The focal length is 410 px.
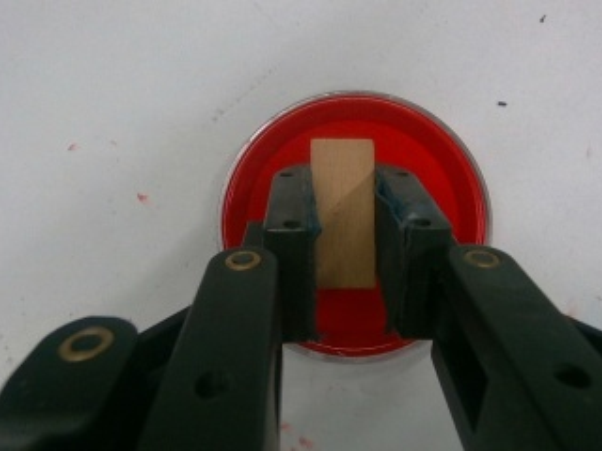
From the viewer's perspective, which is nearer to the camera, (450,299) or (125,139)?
(450,299)

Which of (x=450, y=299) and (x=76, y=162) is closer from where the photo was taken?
(x=450, y=299)

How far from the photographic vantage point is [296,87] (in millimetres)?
138

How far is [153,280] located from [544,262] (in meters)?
0.13

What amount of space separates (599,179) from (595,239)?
0.74 inches

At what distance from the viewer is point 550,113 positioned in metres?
0.13

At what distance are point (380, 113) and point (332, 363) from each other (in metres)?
0.08

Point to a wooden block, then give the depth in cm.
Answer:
[343, 213], 9.4 cm

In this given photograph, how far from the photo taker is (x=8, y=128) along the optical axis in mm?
152

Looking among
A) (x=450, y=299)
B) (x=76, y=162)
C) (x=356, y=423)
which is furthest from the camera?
(x=76, y=162)

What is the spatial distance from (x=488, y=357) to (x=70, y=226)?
5.47 inches

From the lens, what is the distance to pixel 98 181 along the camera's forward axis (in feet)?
0.48

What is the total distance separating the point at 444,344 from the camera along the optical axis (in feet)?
0.26

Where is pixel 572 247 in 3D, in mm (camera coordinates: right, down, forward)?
(84, 7, 122)

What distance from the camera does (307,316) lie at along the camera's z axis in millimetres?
82

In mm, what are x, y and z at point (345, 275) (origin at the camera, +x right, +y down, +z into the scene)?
(11, 12, 96)

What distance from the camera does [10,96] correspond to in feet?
0.50

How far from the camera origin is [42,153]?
149 millimetres
